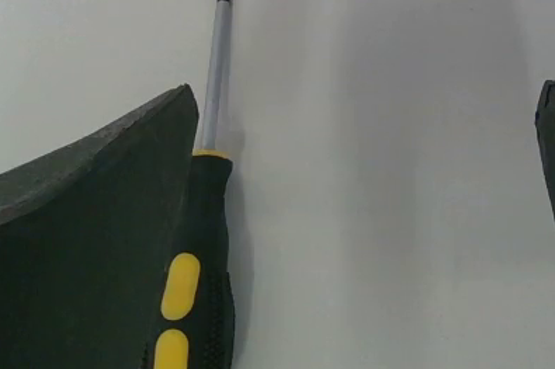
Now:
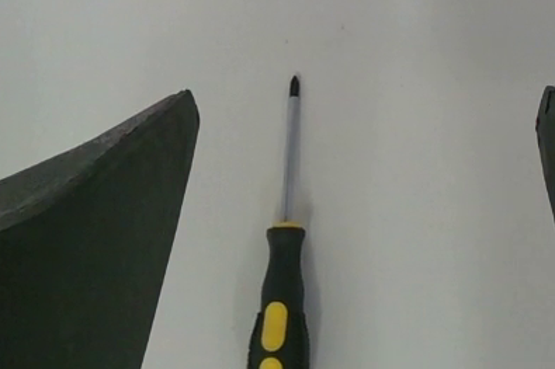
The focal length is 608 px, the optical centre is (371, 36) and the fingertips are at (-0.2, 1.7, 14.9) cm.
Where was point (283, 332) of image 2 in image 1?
[192, 295]
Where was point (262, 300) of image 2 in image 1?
[171, 251]
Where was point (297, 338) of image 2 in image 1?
[215, 305]
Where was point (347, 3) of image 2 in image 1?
out of view
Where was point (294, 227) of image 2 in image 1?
[218, 158]
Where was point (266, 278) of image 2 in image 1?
[175, 224]
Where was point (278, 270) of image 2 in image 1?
[193, 211]
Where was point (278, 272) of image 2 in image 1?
[193, 214]
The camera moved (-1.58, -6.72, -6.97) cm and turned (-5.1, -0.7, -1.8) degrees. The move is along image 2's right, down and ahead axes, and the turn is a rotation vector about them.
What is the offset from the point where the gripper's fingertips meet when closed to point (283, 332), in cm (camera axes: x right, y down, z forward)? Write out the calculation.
Same point in image 1: (192, 295)
Lens distortion: small
Corrected for the turn = (192, 295) rotated by (5.1, 0.7, 1.8) degrees = (199, 227)
Disparity in y = 227 - 332 = -105 px
Pixels from centre = 227 - 36 = 191 px
Depth = (focal length * move down - pixels from centre * move ahead) / disparity = (608 * (-6.72) - 191 * (-6.97)) / (-105) = (-4085.76 - (-1331.27)) / (-105) = -2754.49 / (-105) = 26.2 cm
Right of the camera = (x - centre x) * depth / focal length = (283 - 371) * 26.2 / 608 = -3.8 cm
Down from the camera = (y - centre y) * depth / focal length = (332 - 36) * 26.2 / 608 = 12.8 cm
From the fingertips = (right, down, depth) - fingertips = (-3.8, 12.8, 26.2) - (-0.2, 1.7, 14.9) = (-3.6, 11.1, 11.3) cm
Between the fingers? no
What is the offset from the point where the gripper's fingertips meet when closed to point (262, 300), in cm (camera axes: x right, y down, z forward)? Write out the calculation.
Same point in image 1: (171, 251)
Lens distortion: small
Corrected for the turn = (171, 251) rotated by (5.1, 0.7, 1.8) degrees = (179, 185)
Disparity in y = 185 - 300 = -115 px
Pixels from centre = 185 - 36 = 149 px
Depth = (focal length * move down - pixels from centre * move ahead) / disparity = (608 * (-6.72) - 149 * (-6.97)) / (-115) = (-4085.76 - (-1038.53)) / (-115) = -3047.23 / (-115) = 26.5 cm
Right of the camera = (x - centre x) * depth / focal length = (262 - 371) * 26.5 / 608 = -4.8 cm
Down from the camera = (y - centre y) * depth / focal length = (300 - 36) * 26.5 / 608 = 11.5 cm
From the fingertips = (right, down, depth) - fingertips = (-4.8, 11.5, 26.5) - (-0.2, 1.7, 14.9) = (-4.6, 9.8, 11.6) cm
Between the fingers? no
